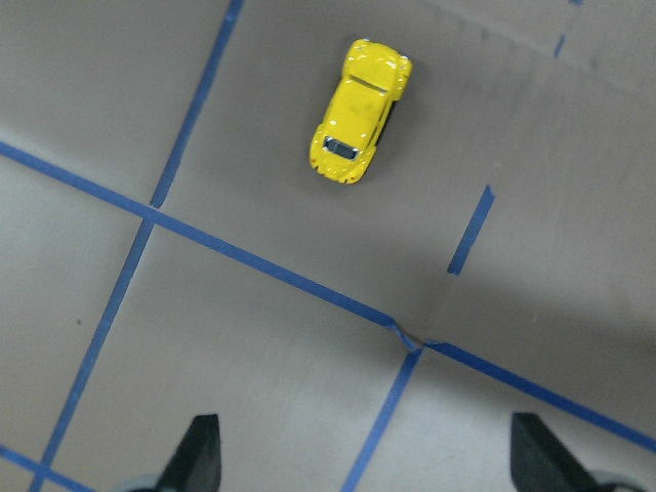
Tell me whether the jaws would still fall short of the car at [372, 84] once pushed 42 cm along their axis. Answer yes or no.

no

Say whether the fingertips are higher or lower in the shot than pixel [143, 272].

The fingertips are lower in the shot.

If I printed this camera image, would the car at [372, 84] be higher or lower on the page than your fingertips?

In the camera image, the car at [372, 84] appears higher than the fingertips.

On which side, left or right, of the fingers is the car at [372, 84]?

The answer is right.

